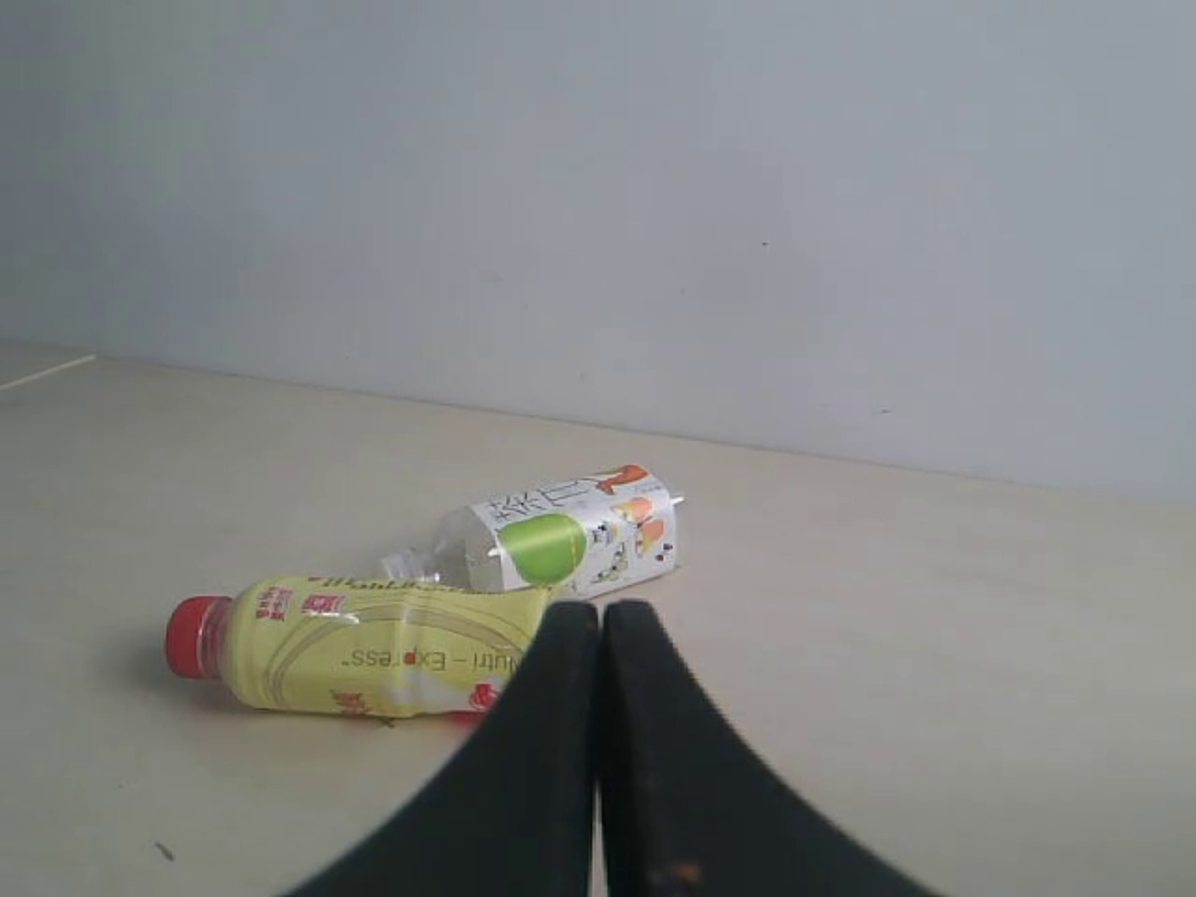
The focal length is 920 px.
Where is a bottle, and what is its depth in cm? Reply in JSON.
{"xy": [305, 643], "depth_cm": 43.5}
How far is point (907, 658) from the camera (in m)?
0.49
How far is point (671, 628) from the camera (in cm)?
51.9
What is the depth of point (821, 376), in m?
0.70
